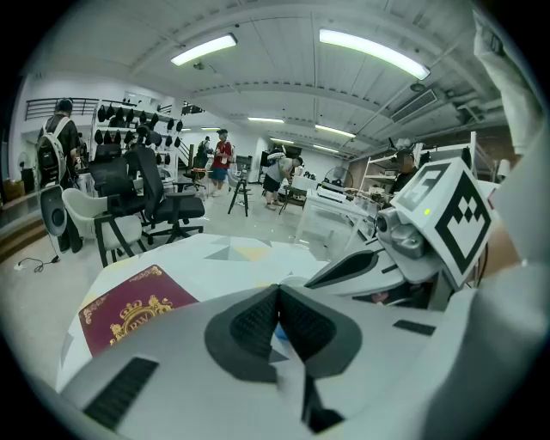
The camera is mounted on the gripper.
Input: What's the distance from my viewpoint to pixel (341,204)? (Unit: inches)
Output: Depth: 44.7 inches.
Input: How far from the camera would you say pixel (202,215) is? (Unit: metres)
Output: Somewhere near 1.157 metres.
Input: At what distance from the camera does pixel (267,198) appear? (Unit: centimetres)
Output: Approximately 315.4 centimetres.
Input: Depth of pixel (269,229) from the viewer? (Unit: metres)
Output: 2.147 metres.
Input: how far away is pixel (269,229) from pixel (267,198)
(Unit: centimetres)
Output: Approximately 121.4 centimetres.
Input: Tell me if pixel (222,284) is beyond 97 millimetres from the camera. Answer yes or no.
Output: yes
